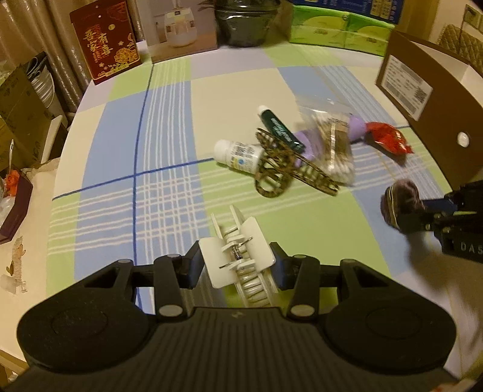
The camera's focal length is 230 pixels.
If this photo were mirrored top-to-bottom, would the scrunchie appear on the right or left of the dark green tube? right
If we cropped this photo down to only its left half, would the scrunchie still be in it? no
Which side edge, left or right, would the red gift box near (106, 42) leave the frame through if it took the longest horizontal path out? right
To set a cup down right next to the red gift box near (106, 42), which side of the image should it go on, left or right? left
